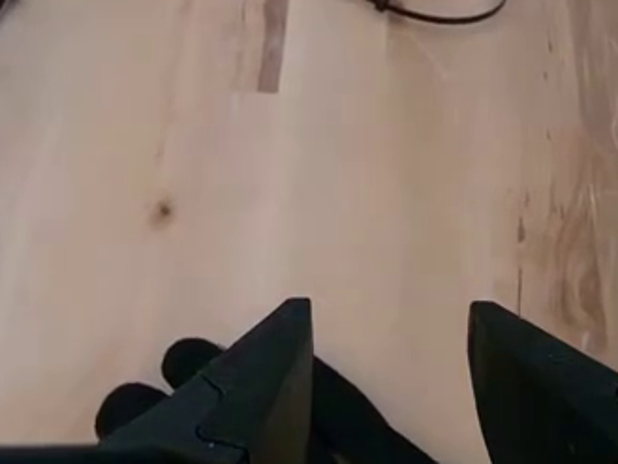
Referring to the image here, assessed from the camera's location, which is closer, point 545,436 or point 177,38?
point 545,436

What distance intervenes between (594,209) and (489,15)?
0.10m

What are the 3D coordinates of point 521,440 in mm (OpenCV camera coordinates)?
(29, 28, 81)

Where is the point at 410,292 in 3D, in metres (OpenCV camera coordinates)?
(0.038, 0.023, 0.228)

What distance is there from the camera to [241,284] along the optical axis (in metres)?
0.23

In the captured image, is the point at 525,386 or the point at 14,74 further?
the point at 14,74

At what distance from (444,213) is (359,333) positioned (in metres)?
0.06

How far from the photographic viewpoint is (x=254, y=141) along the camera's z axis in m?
0.25

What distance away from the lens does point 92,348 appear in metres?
0.22

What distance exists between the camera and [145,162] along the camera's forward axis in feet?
0.81

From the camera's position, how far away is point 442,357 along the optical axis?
218 mm

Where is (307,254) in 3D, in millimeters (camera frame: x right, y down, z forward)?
(0, 9, 232)

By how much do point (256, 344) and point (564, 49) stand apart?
0.25m

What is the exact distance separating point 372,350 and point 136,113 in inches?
5.36

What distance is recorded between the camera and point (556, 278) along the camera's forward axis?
23.1cm

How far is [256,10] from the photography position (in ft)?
0.91

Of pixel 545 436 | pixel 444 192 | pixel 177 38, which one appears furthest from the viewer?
pixel 177 38

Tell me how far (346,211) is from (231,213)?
0.147 feet

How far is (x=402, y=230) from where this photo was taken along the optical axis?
0.24 metres

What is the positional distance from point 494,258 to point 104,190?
0.15 metres

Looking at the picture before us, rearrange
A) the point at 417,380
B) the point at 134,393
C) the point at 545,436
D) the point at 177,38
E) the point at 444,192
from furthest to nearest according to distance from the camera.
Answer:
the point at 177,38, the point at 444,192, the point at 417,380, the point at 134,393, the point at 545,436

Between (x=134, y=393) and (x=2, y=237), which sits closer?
(x=134, y=393)

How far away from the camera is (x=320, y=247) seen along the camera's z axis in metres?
0.23
